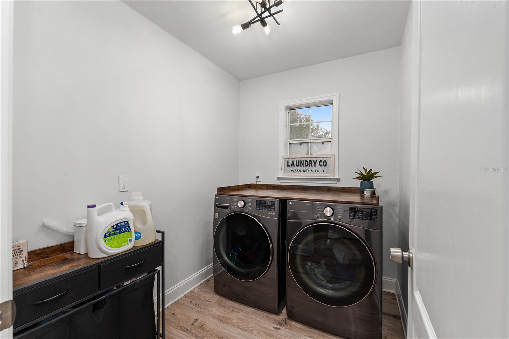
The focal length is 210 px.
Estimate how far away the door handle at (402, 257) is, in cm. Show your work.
Edge pixels: (389, 257), (413, 257)
Physical size ≈ 8.1 cm
Size in the image = 413 - 389 = 24 px
Depth = focal length · physical size / size in the image = 210 · 8.1 / 24 = 70.9 cm
